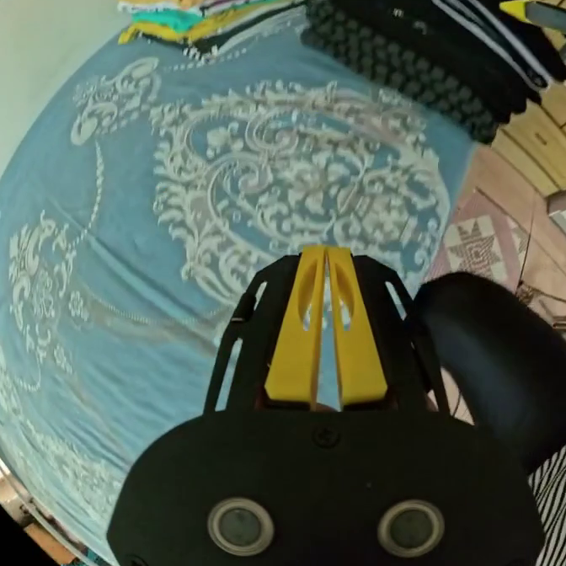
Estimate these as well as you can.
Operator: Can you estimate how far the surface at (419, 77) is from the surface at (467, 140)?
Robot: 15.5 centimetres.
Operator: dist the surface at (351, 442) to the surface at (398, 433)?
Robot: 1.2 centimetres.
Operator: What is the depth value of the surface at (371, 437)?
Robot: 4.8 centimetres.
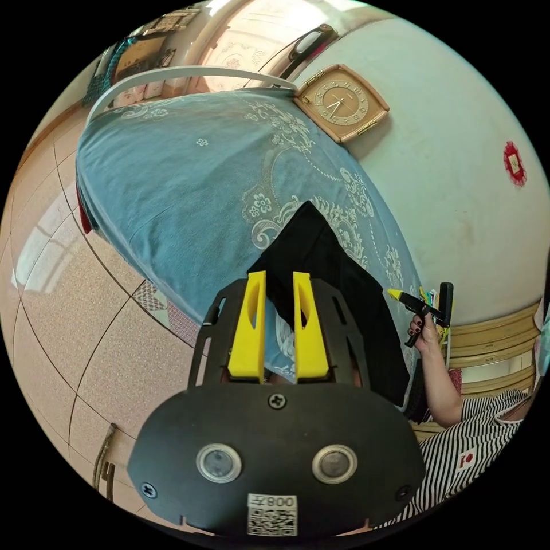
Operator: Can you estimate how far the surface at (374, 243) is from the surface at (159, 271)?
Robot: 76.1 centimetres.
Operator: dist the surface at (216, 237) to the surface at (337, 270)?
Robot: 26.7 centimetres.
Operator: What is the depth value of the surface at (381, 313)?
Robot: 50.8 centimetres.
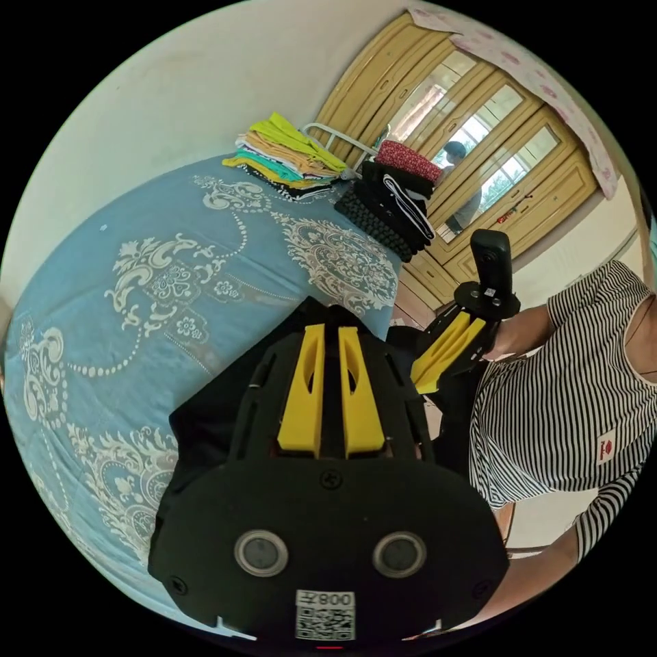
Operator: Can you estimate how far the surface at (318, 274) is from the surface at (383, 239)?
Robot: 48.5 centimetres.
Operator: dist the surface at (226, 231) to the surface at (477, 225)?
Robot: 191.2 centimetres.
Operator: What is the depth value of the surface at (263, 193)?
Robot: 66.2 centimetres.
